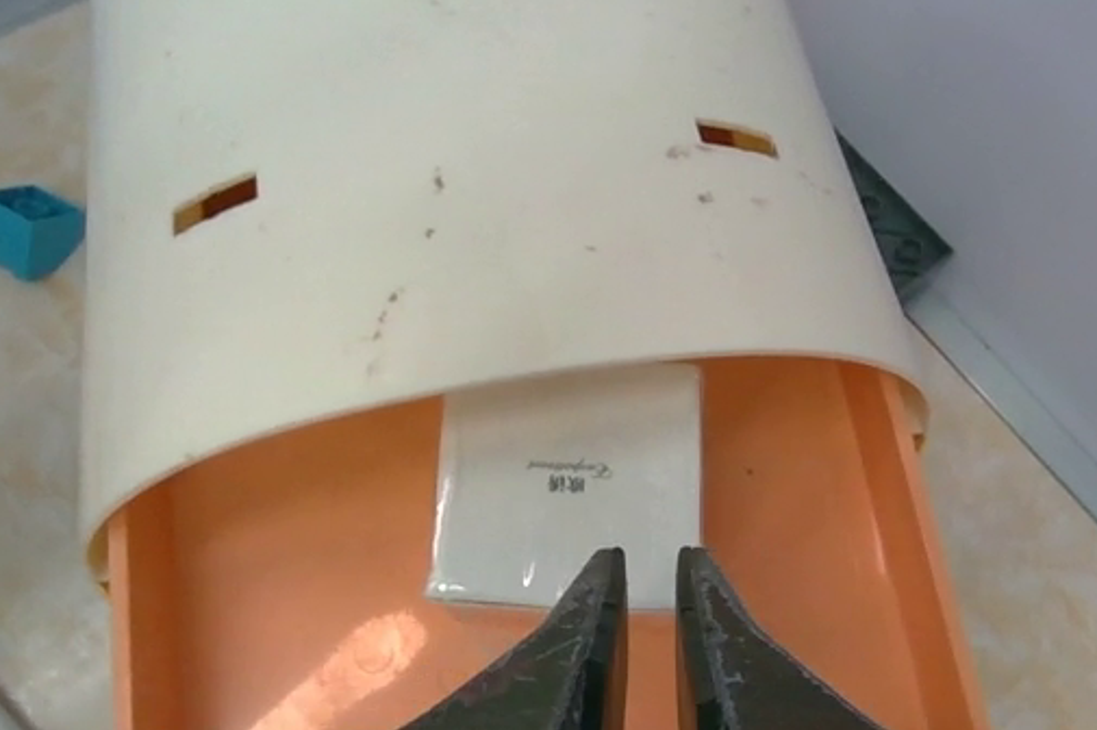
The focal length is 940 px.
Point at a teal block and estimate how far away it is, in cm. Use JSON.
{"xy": [29, 224], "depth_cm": 41.8}
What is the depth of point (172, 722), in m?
0.211
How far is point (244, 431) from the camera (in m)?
0.175
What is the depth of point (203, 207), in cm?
19.7
